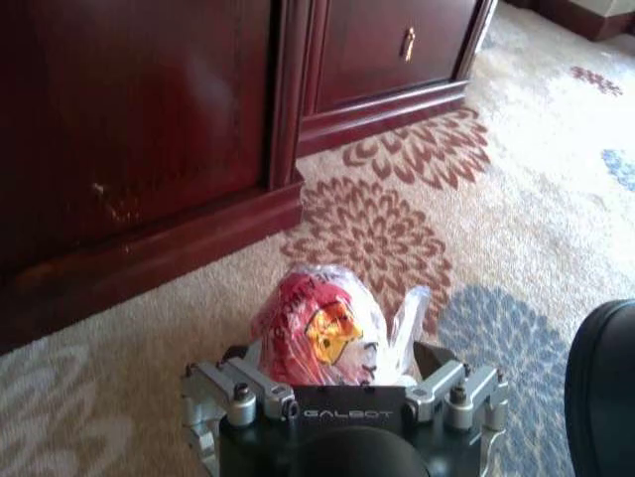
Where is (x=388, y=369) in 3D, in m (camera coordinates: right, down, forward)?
(0.070, 0.102, 0.341)

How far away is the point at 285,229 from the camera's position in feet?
1.844

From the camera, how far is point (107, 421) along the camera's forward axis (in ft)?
1.134

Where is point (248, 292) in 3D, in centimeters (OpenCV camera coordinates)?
(-10.9, 5.7, 47.5)

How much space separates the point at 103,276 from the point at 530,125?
1133 millimetres

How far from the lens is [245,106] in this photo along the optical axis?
1.378 feet

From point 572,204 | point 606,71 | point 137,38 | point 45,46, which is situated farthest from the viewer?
point 606,71

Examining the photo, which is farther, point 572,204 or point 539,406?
point 572,204

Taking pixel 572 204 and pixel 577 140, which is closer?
pixel 572 204

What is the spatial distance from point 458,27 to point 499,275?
502 mm

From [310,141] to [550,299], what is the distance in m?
0.507

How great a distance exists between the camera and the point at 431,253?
58.7 cm

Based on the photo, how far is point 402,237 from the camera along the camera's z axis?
0.599 metres

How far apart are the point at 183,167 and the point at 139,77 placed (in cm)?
10.0

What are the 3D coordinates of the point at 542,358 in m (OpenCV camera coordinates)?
(0.343, 0.137, 0.499)

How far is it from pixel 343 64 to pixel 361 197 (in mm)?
205

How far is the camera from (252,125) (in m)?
0.442

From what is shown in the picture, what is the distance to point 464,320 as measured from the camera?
514 mm

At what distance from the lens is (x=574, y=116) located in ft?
3.628

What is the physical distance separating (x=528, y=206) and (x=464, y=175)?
0.488 feet

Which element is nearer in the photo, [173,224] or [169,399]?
[169,399]

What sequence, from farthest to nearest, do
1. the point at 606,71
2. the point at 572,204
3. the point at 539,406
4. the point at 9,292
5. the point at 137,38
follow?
the point at 606,71 → the point at 572,204 → the point at 539,406 → the point at 9,292 → the point at 137,38

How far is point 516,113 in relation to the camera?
1027mm
